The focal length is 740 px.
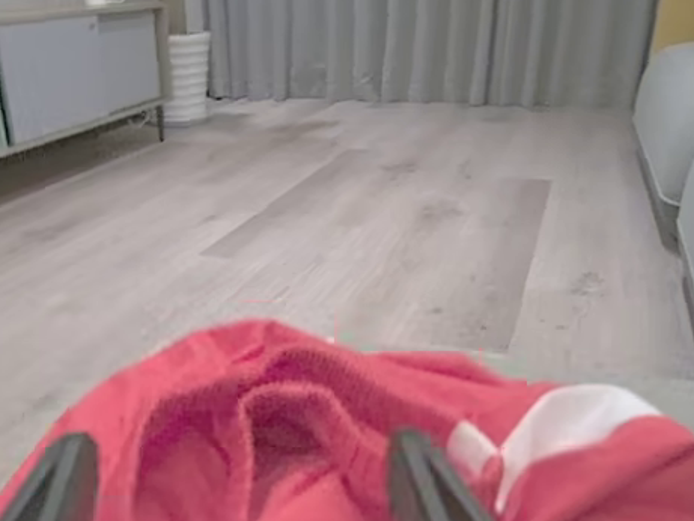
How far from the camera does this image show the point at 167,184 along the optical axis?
234.8 cm

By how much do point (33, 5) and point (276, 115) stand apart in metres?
1.184

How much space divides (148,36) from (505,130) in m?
1.392

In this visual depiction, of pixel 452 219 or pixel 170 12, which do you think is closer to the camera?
pixel 452 219

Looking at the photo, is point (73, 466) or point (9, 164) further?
point (9, 164)

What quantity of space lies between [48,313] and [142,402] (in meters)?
1.254

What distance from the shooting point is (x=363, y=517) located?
218 mm

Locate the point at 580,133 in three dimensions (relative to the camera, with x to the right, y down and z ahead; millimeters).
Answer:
(862, -459, 3047)

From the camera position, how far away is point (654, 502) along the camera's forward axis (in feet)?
0.746

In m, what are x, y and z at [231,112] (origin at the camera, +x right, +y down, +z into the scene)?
(-0.555, -0.690, 3.623)

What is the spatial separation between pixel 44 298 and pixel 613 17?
2876mm

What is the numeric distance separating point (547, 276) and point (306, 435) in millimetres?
1417

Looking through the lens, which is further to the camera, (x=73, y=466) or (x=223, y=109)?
(x=223, y=109)

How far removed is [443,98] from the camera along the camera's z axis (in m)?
3.760

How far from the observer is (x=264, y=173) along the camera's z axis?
2.454 meters

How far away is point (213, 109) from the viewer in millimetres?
3712

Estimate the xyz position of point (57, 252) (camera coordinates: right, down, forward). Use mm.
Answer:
(-693, -25, 1733)

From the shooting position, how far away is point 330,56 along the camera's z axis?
3844mm

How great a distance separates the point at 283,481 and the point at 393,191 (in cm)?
201.8

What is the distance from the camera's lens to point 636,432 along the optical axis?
0.750 feet

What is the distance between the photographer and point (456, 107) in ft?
11.994

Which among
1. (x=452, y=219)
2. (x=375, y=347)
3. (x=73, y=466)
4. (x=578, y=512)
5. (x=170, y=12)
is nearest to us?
(x=73, y=466)

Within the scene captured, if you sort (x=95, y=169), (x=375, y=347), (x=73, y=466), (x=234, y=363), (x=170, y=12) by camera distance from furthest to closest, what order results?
(x=170, y=12), (x=95, y=169), (x=375, y=347), (x=234, y=363), (x=73, y=466)
